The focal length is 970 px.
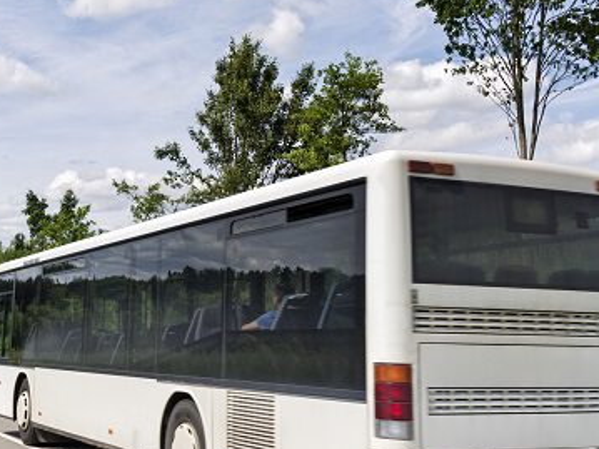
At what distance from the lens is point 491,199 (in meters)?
7.24

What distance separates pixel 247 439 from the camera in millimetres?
8062

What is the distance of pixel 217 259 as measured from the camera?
28.9ft

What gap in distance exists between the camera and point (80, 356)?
12186 mm

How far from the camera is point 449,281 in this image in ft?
22.5

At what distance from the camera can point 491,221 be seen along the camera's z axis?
719cm

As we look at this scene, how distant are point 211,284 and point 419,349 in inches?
109

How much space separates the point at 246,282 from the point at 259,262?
273mm

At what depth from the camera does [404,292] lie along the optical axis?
262 inches

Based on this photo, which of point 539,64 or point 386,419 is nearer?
point 386,419

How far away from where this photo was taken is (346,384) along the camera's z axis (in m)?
6.91

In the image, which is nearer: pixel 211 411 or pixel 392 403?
pixel 392 403

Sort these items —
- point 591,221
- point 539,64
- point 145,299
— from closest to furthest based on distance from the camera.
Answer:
point 591,221 < point 145,299 < point 539,64

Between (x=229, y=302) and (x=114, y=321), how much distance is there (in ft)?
9.98

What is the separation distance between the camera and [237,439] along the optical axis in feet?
27.0

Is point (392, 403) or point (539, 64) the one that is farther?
point (539, 64)

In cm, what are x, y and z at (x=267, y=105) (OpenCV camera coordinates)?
(-101, -373, 3048)

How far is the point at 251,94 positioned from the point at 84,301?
19182 mm

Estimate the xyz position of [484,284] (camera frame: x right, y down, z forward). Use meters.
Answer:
(1.29, 0.42, 7.04)

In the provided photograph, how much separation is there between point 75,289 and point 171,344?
340 cm

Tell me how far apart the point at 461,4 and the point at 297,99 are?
38.3 feet

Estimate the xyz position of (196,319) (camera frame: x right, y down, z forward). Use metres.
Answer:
(-0.98, 0.90, 9.14)

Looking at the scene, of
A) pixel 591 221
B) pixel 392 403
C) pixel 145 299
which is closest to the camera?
pixel 392 403
